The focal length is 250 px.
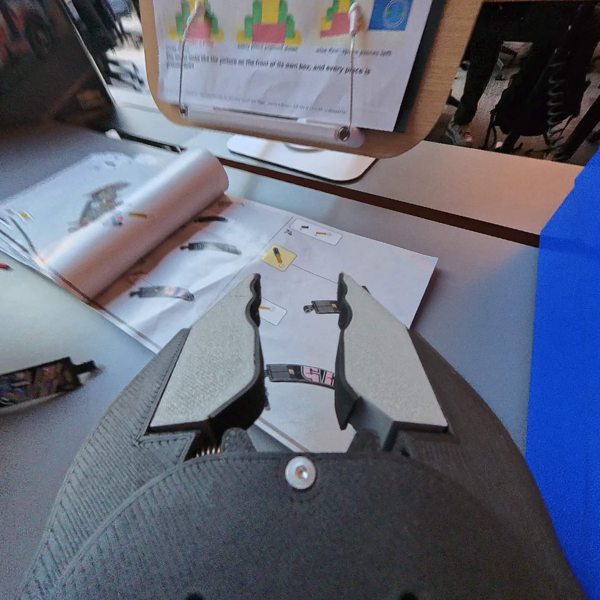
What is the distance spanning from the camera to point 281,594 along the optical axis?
0.04 meters

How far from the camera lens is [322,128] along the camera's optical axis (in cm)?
23.9

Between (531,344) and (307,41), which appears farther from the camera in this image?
(307,41)

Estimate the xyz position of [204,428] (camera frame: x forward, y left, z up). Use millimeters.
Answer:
(62, 23, -32)

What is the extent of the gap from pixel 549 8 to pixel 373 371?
1.59m

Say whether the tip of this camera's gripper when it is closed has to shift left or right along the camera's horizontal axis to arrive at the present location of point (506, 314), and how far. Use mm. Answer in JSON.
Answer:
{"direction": "right", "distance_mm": 164}

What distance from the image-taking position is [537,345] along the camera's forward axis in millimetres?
174

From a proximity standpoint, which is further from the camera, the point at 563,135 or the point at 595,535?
the point at 563,135

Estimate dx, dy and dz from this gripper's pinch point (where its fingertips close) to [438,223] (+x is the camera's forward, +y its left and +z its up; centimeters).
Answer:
(11.3, -14.7, 6.7)

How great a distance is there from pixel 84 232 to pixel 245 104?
205mm

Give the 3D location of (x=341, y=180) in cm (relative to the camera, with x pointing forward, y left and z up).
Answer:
(31.8, -5.2, 15.2)

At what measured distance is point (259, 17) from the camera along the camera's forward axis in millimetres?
238

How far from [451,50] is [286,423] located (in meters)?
0.31

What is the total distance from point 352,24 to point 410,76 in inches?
2.49

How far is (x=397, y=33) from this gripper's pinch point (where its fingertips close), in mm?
227

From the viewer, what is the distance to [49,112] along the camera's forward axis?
0.50 metres

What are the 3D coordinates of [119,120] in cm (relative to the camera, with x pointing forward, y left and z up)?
(48.5, 34.8, 34.5)

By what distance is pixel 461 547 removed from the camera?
0.135 ft

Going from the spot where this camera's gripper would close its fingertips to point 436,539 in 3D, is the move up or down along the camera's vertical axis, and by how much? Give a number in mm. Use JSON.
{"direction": "down", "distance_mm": 54}

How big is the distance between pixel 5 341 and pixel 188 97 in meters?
0.30

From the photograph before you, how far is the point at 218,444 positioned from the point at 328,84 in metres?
0.30

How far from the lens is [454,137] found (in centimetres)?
167.5

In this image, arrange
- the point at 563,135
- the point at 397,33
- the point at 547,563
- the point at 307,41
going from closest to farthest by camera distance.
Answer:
the point at 547,563, the point at 397,33, the point at 307,41, the point at 563,135

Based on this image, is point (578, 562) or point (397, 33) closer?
point (578, 562)

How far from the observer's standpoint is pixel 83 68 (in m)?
0.48

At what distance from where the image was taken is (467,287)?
8.55 inches

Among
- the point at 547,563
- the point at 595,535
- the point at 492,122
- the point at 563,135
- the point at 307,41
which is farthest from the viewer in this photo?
the point at 492,122
